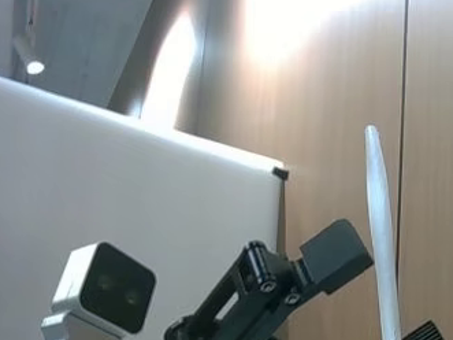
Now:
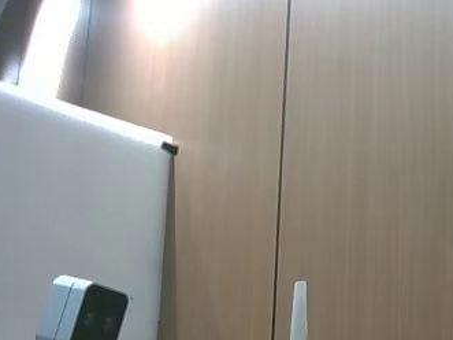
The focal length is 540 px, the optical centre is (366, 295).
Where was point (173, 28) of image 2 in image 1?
[283, 55]
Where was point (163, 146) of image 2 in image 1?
[273, 171]
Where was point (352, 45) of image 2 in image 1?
out of view
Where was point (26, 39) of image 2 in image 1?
[148, 79]
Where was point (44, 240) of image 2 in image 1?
[161, 268]
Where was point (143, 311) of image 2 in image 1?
hidden
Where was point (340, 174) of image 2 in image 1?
out of view
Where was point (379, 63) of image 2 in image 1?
out of view
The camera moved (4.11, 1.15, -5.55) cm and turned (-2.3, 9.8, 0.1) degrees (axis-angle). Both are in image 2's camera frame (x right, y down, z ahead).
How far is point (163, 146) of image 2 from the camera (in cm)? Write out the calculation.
Match in image 1: (273, 171)
Lens distortion: small
With the camera's turn undone = (273, 171) rotated by (2.3, -9.8, -0.1) degrees = (172, 142)
Parallax in x = 172 - 163 = 9 px, too small to triangulate
Estimated depth ~ 96.4 cm
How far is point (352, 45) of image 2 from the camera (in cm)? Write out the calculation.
Match in image 1: out of view, so can't triangulate
Estimated depth ~ 63.3 cm
